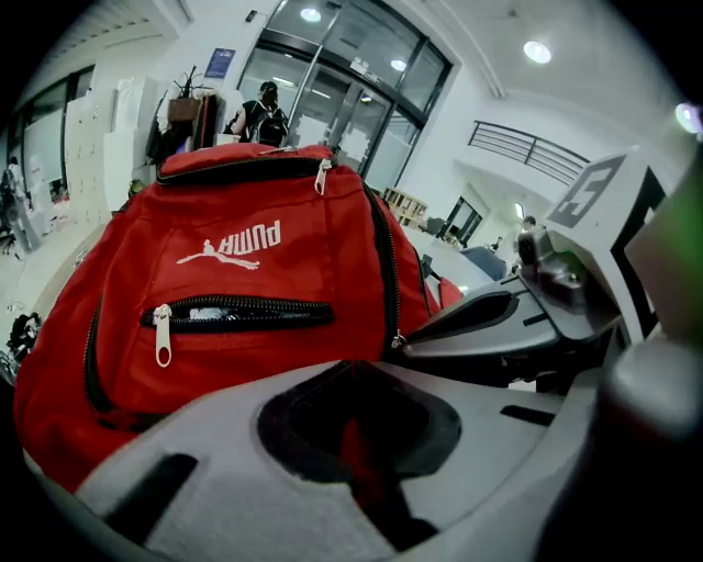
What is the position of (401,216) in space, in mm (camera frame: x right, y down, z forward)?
(757, -972, 2367)

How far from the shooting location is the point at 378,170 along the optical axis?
3152 mm

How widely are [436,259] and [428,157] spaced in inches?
155.98

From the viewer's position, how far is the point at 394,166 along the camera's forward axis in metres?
3.224

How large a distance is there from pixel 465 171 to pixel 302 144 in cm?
436.5

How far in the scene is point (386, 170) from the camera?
323.0cm

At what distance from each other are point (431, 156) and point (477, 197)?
11.122ft

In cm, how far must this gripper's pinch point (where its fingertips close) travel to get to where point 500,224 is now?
824.2

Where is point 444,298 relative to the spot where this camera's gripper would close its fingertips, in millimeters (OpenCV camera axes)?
(155, -23, 159)

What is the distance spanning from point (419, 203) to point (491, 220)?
5852 millimetres

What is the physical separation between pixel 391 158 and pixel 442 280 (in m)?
3.904

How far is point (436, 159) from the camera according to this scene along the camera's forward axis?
10.174ft

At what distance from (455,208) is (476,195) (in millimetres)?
1110

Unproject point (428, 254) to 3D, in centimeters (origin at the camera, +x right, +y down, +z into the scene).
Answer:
(24.3, -8.4, 49.0)

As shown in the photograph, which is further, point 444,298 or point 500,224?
point 500,224

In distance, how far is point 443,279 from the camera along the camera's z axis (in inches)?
12.18

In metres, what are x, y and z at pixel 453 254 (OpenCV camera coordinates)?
(0.458, -0.121, 0.677)

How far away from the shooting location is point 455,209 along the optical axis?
16.411ft

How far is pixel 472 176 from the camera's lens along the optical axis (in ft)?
12.327

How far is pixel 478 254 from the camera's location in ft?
3.455

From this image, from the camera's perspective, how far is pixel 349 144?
2542 millimetres
